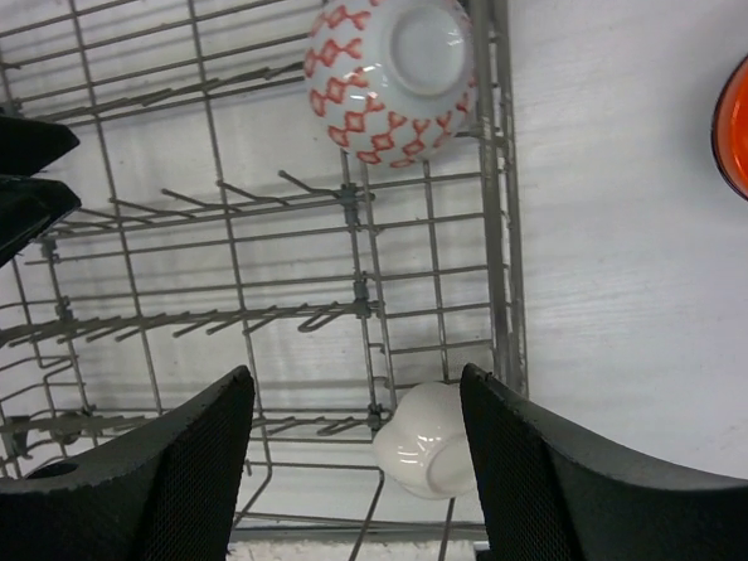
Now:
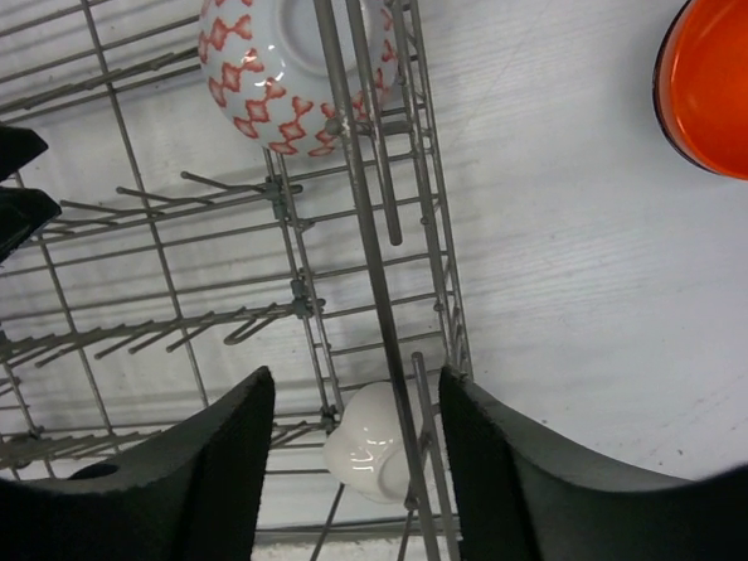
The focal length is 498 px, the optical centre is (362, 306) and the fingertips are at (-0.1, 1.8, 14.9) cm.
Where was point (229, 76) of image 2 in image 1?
[334, 89]
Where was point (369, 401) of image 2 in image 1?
[421, 399]
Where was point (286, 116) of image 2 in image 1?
[380, 128]
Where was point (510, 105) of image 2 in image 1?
[572, 136]
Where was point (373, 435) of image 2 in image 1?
[423, 431]
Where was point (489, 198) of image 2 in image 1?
[544, 220]
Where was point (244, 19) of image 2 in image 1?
[356, 41]
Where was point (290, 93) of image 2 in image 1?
[387, 108]
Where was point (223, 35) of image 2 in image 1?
[334, 54]
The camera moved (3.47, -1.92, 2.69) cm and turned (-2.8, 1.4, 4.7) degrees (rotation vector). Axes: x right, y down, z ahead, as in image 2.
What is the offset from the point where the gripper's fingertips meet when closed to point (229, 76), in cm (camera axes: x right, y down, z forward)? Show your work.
Same point in image 1: (334, 89)
Lens distortion: small
With the camera's turn undone = (334, 89) rotated by (2.8, -1.4, -4.7) degrees = (302, 63)
Parallax in x = 302 - 229 = 73 px
Pixels from centre = 302 - 362 = -60 px
Depth = (focal length × move right - pixels from centre × move ahead) / parallax = (498 × 3.47 - (-60) × 2.69) / 73 = (1728.06 - (-161.4)) / 73 = 1889.46 / 73 = 25.9 cm
Right of the camera ≈ -7.0 cm
Down from the camera ≈ -12.1 cm
Offset = (right, down, depth) - fingertips = (-7.0, -12.1, 25.9) - (-0.1, 1.8, 14.9) = (-6.9, -13.9, 11.0) cm
Between the fingers? no
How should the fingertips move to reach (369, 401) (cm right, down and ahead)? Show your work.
Same point in image 1: (421, 399)
Lens distortion: small
With the camera's turn undone = (421, 399) rotated by (2.8, -1.4, -4.7) degrees = (415, 369)
Parallax in x = 415 - 369 = 46 px
Pixels from centre = 415 - 362 = 53 px
Depth = (focal length × move right - pixels from centre × move ahead) / parallax = (498 × 3.47 - 53 × 2.69) / 46 = (1728.06 - 142.57) / 46 = 1585.49 / 46 = 34.5 cm
Right of the camera = (x - centre x) × depth / focal length = (369 - 362) × 34.5 / 498 = 0.5 cm
Down from the camera = (y - centre y) × depth / focal length = (401 - 306) × 34.5 / 498 = 6.6 cm
Offset = (right, down, depth) - fingertips = (0.5, 6.6, 34.5) - (-0.1, 1.8, 14.9) = (0.6, 4.8, 19.6) cm
Between the fingers? no
